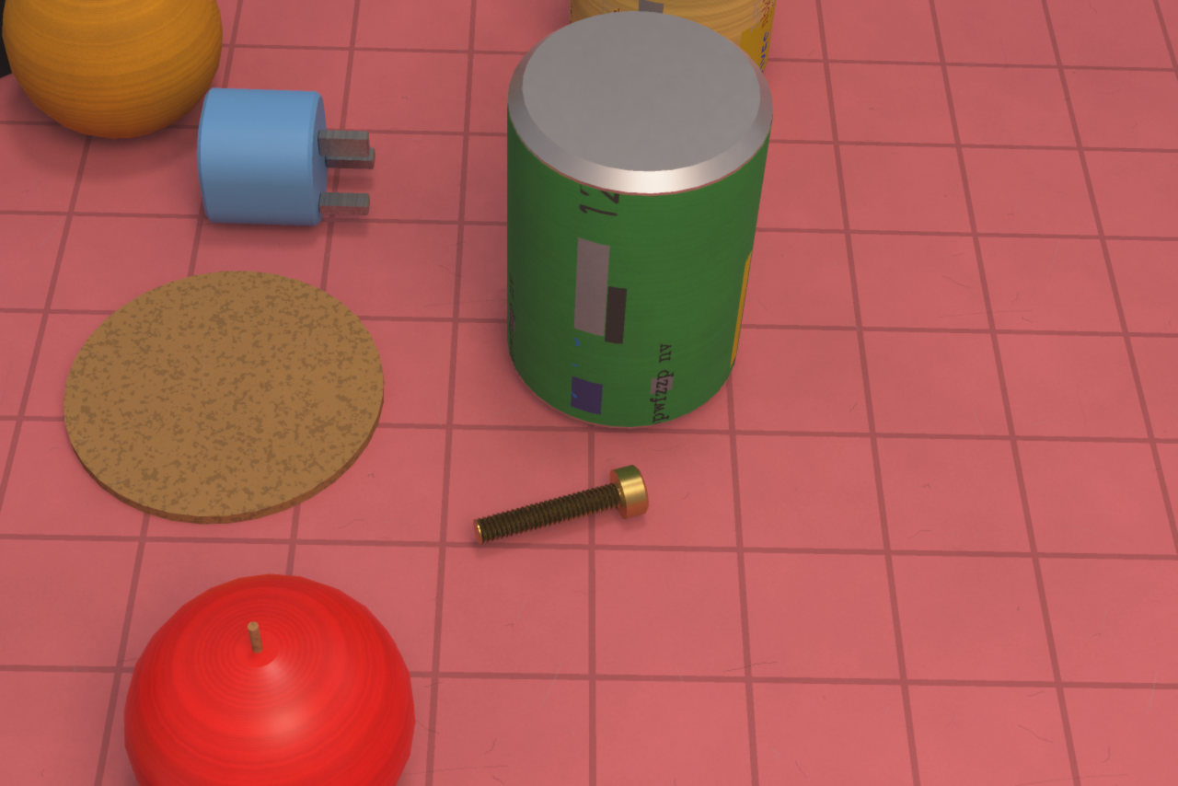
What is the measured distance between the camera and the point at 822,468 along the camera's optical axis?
56.6 centimetres

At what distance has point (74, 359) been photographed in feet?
1.910

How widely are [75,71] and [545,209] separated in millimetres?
188

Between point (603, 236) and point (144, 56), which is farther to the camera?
point (144, 56)

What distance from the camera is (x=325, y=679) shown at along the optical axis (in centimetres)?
44.1

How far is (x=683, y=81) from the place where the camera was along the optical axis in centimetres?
51.1

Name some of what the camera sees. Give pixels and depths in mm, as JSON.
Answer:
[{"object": "can", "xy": [631, 214], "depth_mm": 495}, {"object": "bolt", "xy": [570, 506], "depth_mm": 540}]

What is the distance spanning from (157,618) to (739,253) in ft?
0.644

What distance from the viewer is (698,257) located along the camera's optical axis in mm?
514

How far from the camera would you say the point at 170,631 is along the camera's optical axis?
0.453m

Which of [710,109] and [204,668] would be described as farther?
[710,109]

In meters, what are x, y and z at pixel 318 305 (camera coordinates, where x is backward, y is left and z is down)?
(-0.595, 0.087, -0.028)

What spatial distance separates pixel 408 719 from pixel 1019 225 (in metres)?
0.296

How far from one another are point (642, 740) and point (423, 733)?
0.060 m

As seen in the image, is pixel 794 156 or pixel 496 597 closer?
pixel 496 597

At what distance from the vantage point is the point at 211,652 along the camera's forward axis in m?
0.442

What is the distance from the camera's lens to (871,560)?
545 mm

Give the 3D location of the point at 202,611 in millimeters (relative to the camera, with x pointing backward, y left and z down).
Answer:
(-453, 95, 54)
